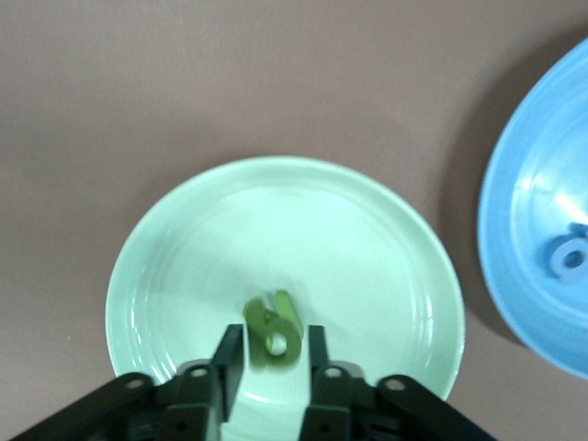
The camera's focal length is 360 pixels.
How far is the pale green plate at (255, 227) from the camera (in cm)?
19.0
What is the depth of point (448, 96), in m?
0.19
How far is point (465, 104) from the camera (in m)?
0.19
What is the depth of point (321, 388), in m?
0.11
